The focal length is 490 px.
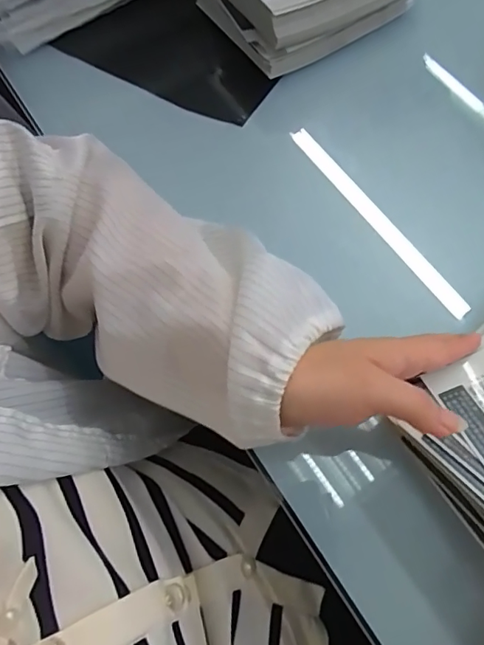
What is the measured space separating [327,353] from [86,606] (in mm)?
171

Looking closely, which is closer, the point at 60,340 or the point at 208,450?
the point at 60,340

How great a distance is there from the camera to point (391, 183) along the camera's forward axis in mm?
979

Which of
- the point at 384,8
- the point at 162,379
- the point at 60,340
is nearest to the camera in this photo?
the point at 162,379

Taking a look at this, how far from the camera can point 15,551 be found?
0.25 m

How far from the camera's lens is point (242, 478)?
44.8cm

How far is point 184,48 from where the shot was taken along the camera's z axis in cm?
53.5

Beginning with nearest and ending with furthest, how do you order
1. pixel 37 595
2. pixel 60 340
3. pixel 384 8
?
pixel 37 595 < pixel 60 340 < pixel 384 8

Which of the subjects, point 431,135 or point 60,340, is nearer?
point 60,340

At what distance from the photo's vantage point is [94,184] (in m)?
0.33

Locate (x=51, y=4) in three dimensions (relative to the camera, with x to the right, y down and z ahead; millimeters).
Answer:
(-175, -303, 467)

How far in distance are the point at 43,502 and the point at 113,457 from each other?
0.226ft

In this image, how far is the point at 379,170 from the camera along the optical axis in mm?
957

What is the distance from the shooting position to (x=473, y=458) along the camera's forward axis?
0.27 meters

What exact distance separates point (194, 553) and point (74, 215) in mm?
251

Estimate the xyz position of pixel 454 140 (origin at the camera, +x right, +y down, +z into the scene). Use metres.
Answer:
(0.417, -0.356, 0.870)

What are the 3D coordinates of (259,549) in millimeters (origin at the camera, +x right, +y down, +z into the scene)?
(18, 170, 390)

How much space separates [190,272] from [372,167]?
784 mm

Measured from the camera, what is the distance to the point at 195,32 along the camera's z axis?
0.52 metres

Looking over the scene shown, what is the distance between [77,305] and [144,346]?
9.1cm

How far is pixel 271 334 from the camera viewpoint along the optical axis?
259mm

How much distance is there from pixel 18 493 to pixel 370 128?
33.01 inches

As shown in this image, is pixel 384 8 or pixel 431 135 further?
pixel 431 135
